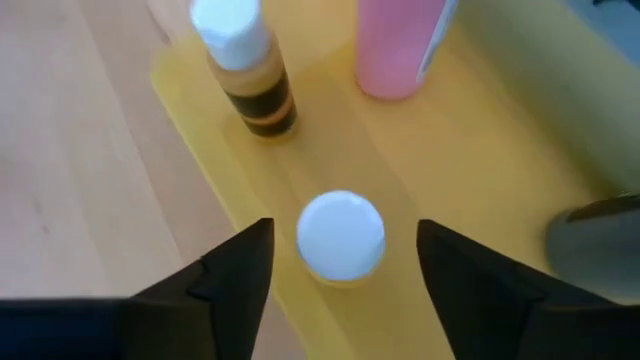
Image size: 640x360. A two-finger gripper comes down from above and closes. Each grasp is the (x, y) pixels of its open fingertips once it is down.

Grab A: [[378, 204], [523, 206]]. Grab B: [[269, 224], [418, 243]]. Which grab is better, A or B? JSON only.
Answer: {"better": "B", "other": "finger_hits_object"}

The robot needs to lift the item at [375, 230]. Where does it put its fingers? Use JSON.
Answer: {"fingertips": [[278, 244], [406, 241]]}

